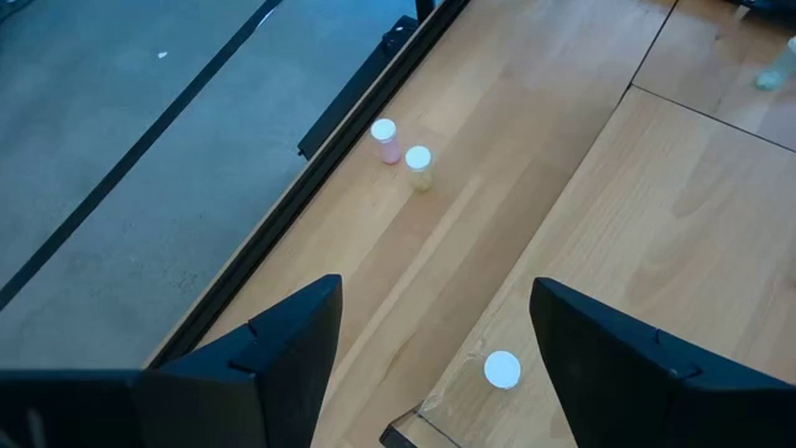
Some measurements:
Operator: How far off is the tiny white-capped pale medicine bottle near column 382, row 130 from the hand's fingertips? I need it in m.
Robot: 0.355 m
